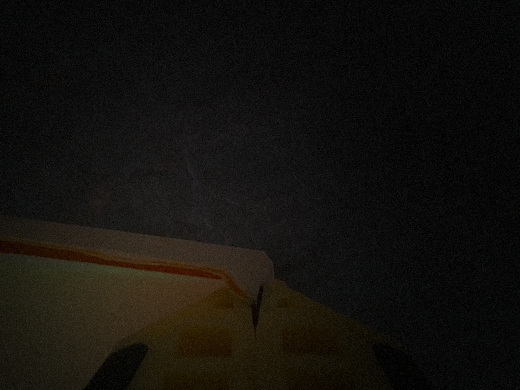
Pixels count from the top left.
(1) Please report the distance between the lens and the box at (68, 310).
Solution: 0.111 m
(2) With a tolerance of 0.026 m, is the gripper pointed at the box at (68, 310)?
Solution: No
